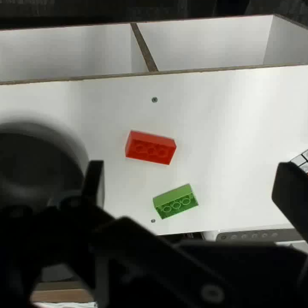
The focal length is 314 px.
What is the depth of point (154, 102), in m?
0.415
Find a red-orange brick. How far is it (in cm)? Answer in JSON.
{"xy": [150, 147], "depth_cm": 42.8}
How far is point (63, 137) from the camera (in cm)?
43.3
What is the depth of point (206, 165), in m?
0.479
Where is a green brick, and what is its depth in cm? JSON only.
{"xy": [175, 200], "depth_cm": 49.6}
